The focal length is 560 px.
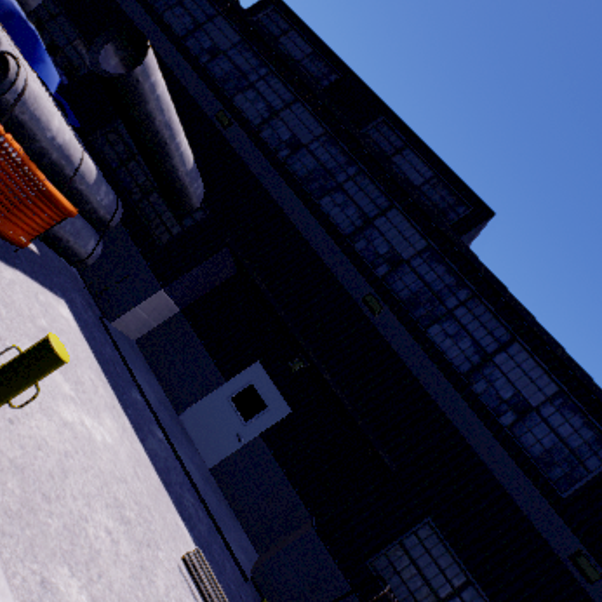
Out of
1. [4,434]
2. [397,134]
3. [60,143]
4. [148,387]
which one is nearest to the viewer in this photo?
[4,434]

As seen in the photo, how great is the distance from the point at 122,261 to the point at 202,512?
6018 millimetres

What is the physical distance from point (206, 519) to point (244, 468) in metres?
3.04

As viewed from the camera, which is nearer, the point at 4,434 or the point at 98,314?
the point at 4,434

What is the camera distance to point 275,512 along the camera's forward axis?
1371 cm

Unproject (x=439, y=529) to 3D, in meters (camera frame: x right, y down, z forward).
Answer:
(2.49, 4.28, 11.78)

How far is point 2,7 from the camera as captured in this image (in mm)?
9882

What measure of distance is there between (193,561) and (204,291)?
799cm

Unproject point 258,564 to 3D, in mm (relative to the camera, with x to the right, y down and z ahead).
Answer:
(-963, 5187, 11726)

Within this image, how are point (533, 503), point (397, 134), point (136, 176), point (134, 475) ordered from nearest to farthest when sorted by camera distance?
point (134, 475) < point (533, 503) < point (136, 176) < point (397, 134)

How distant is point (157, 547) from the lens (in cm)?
735

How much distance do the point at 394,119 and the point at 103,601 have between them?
15.8 m

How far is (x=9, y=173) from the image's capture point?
7.32m

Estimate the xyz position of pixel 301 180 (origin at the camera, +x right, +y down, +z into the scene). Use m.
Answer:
(-0.05, -3.08, 13.94)

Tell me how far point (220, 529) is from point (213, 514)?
0.32 metres

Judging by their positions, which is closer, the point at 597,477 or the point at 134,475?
the point at 134,475

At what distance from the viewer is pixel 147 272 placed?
1318 centimetres

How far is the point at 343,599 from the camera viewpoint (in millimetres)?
11450

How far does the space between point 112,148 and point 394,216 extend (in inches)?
300

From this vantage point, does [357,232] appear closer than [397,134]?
Yes

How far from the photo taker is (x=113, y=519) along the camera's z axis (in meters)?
6.43

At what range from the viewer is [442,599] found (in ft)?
38.1

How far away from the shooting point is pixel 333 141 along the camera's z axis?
14210 mm
